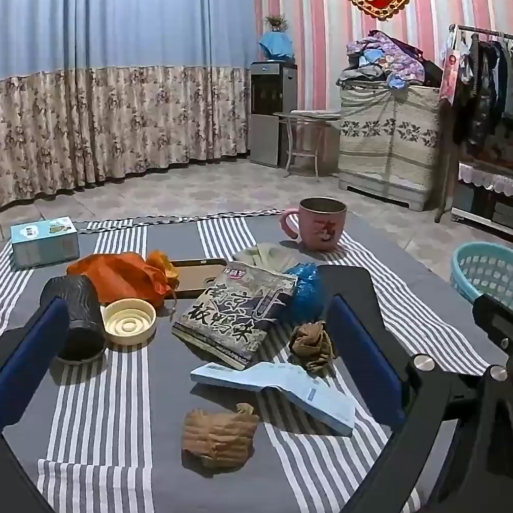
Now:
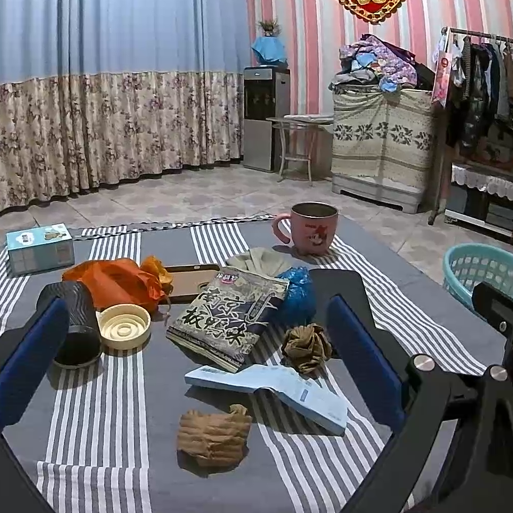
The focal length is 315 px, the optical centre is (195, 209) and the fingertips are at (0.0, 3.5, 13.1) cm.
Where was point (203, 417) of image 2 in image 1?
[208, 416]
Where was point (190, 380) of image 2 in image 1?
[196, 377]
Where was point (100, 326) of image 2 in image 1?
[104, 321]
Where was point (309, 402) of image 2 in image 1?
[317, 402]
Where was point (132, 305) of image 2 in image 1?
[137, 300]
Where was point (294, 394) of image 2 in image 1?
[302, 392]
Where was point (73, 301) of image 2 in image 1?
[77, 295]
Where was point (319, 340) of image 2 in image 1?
[327, 337]
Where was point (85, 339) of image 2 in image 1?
[89, 335]
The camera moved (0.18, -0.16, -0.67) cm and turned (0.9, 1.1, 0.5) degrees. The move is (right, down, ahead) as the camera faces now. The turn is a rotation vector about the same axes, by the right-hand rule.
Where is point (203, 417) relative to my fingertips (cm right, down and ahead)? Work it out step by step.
Same point in image 1: (208, 416)
Lens distortion: too large to triangulate
Depth ≈ 19.0 cm
Right of the camera ≈ 0.5 cm
Down from the camera ≈ 14.9 cm
Offset = (right, down, depth) − fingertips = (0.5, 14.9, 19.0) − (0.0, 3.5, 13.1) = (0.5, 11.4, 5.9) cm
Would the fingertips close on that exact spot? no
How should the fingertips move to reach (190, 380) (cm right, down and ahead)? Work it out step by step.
Same point in image 1: (196, 377)
Lens distortion: too large to triangulate
Depth ≈ 24.5 cm
Right of the camera ≈ -0.4 cm
Down from the camera ≈ 14.9 cm
Offset = (right, down, depth) − fingertips = (-0.4, 14.9, 24.5) − (0.0, 3.5, 13.1) = (-0.4, 11.4, 11.4) cm
Would the fingertips close on that exact spot? no
